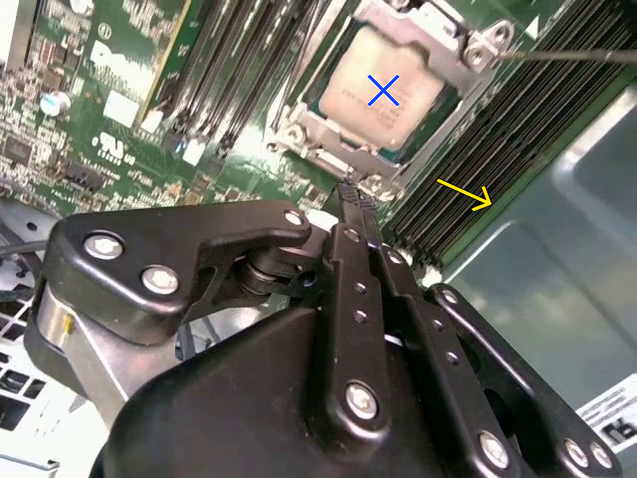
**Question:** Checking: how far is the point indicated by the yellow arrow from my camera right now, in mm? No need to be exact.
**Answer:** 201

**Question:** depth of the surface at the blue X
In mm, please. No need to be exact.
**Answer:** 167

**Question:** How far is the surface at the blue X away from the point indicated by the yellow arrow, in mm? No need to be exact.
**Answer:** 82

